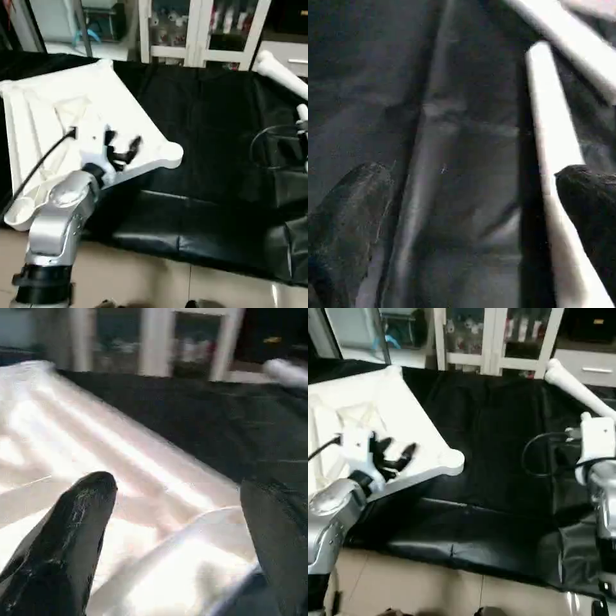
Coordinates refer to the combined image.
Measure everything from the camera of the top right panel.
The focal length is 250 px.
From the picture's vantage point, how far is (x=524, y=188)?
20.6 cm

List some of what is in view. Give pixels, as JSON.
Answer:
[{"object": "leg", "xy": [554, 173]}]

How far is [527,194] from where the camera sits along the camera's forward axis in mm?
203

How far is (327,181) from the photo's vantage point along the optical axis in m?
0.165

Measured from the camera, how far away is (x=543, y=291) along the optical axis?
164 millimetres

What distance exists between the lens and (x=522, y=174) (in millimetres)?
214
